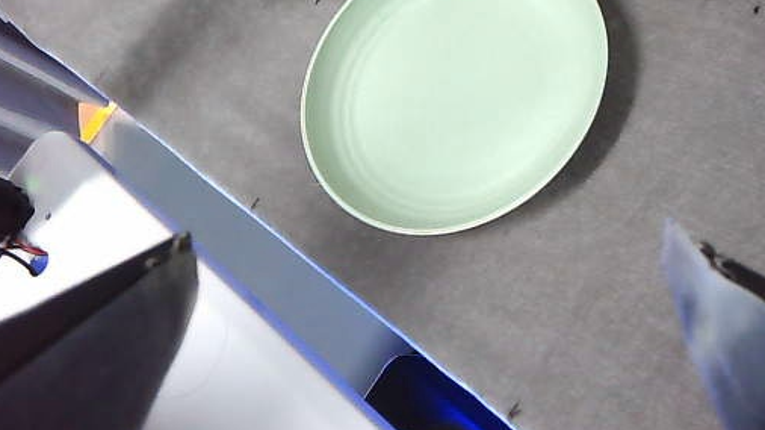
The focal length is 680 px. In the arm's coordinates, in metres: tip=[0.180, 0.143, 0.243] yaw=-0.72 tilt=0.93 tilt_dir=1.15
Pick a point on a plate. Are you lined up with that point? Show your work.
Plate: pixel (457, 81)
Spot straight below the gripper: (611, 399)
Error right in the picture: about -0.072 m
Error up in the picture: about 0.187 m
Picture right, in the arm's axes = (cos(yaw), sin(yaw)) = (cos(-0.72), sin(-0.72)) = (0.752, -0.659)
Picture up, in the arm's axes = (-sin(yaw), cos(yaw)) = (0.659, 0.752)
Move = error right * picture right + error up * picture up = -0.072 * (0.752, -0.659) + 0.187 * (0.659, 0.752) = (0.069, 0.188) m
New position = tip + move = (0.180, 0.143) + (0.069, 0.188) = (0.249, 0.331) m
Length of the move = sqrt(0.069^2 + 0.188^2) = 0.200 m
Lined up (within 0.02 m)? 0.200 >= 0.02, so no
